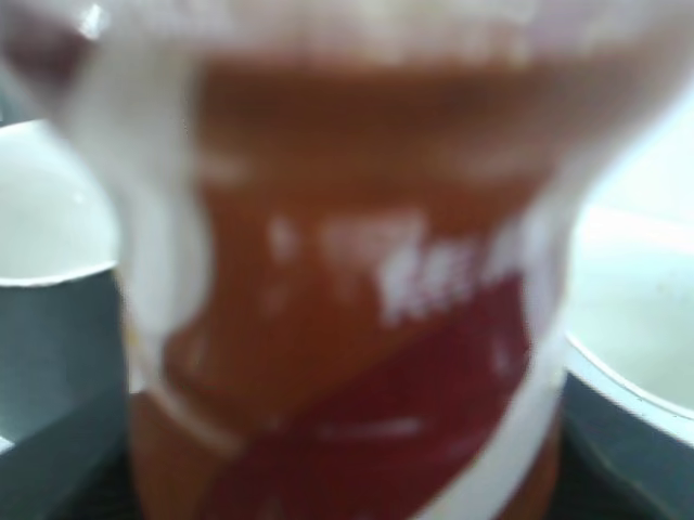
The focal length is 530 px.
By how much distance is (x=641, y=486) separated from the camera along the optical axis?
0.196 ft

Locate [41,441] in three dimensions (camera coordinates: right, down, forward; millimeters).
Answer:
(-41, 27, 71)

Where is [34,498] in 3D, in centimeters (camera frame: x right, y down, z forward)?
(-3.4, 2.8, 5.8)

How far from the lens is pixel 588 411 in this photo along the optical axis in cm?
8.0

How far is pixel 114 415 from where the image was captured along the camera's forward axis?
7.8 cm

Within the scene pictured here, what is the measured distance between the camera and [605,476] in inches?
2.47

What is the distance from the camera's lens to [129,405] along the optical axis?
0.267ft

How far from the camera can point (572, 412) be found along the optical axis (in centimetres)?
7.9

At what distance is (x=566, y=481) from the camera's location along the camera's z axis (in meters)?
0.068

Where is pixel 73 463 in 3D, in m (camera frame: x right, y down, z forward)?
(-0.034, 0.027, 0.066)

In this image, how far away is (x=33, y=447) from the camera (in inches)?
2.71

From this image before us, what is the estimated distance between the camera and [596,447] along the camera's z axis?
0.228 ft
